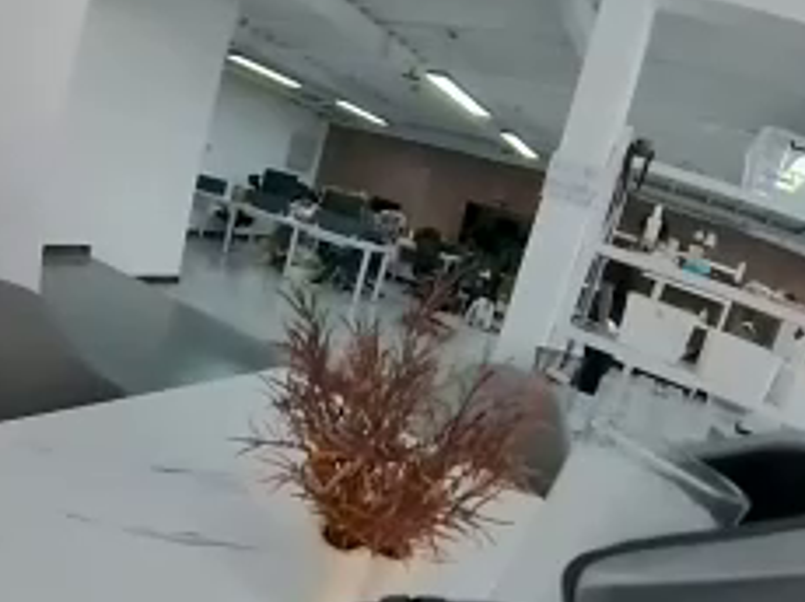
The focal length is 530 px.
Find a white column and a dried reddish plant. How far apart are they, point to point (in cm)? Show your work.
White column: at (579, 190), depth: about 221.8 cm
Dried reddish plant: at (397, 449), depth: about 34.3 cm
Gap across the image: about 105.4 cm
Depth gap = 221.8 - 34.3 = 187.5 cm
Total distance = sqrt(gap across the image^2 + depth gap^2) = sqrt(105.4^2 + 187.5^2) = 215.1 cm
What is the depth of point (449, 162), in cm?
486.9
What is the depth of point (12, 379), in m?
0.72
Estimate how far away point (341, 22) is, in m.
3.87
